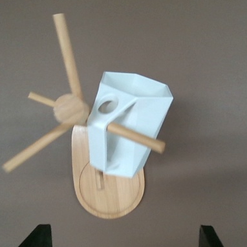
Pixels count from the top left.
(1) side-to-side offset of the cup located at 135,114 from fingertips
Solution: Right by 0.005 m.
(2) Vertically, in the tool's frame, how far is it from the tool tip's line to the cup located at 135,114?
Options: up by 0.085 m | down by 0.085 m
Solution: up by 0.085 m
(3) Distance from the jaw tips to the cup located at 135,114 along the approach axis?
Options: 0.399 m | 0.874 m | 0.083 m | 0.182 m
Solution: 0.083 m
